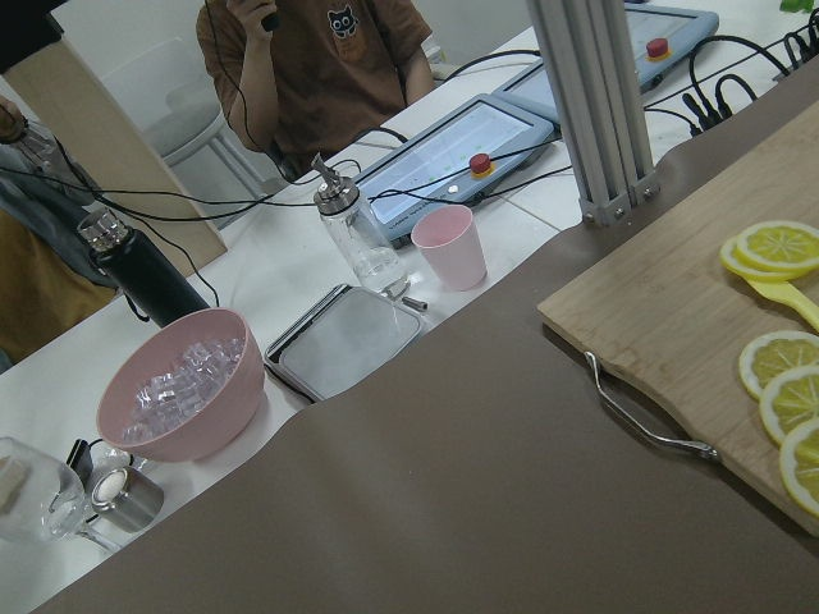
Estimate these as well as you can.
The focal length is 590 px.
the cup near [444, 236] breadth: 6cm.
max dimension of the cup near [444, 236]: 10cm.
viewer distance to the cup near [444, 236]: 70cm.
